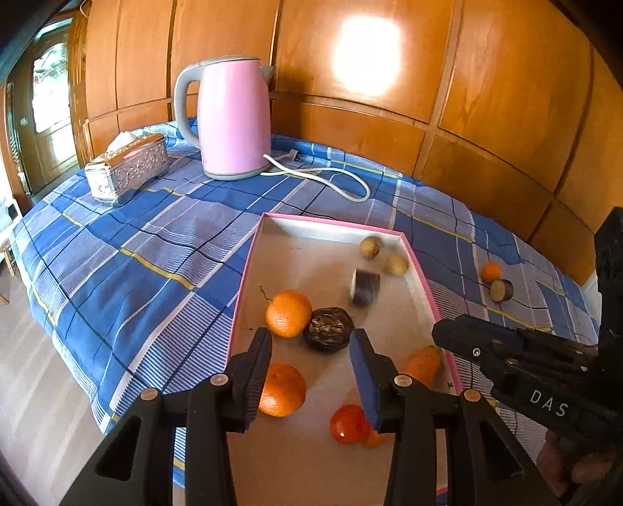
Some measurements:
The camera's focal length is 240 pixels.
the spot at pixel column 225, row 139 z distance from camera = 360 millimetres
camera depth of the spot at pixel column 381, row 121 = 433 millimetres
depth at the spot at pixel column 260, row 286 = 238 millimetres
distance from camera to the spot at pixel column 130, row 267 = 236 millimetres
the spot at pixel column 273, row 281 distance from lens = 245 millimetres
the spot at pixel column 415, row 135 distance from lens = 428 millimetres
